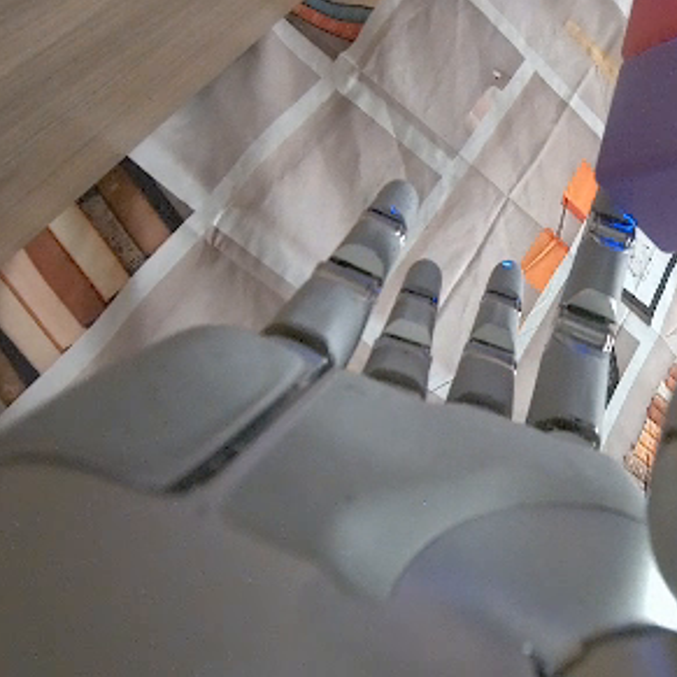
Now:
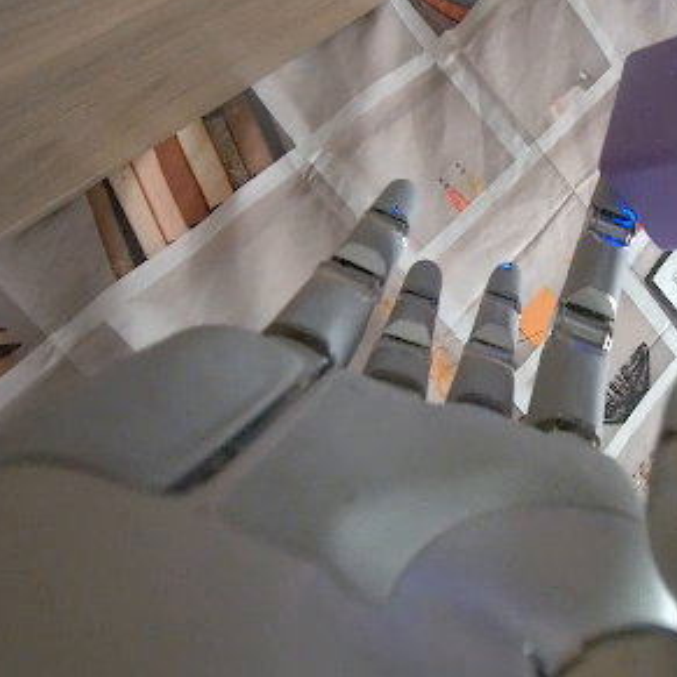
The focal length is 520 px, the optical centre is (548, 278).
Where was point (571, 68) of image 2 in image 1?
[482, 69]
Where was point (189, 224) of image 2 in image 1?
[84, 323]
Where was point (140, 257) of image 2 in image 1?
[31, 373]
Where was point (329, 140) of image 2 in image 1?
[231, 197]
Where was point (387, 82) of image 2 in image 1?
[286, 120]
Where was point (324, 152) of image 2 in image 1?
[228, 211]
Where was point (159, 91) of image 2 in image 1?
[9, 188]
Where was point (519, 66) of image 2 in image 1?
[428, 76]
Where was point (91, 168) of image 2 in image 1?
out of view
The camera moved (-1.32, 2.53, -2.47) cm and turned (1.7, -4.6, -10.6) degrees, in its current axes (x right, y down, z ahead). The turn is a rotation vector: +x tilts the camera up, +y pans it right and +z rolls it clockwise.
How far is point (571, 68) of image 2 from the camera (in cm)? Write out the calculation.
In image 1: (482, 69)
Lens distortion: small, but non-square pixels can throw off triangulation
Depth by eye ≈ 61.2 cm
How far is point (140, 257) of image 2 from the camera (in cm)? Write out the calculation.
In image 1: (31, 373)
Lens distortion: small, but non-square pixels can throw off triangulation
Depth by eye ≈ 43.8 cm
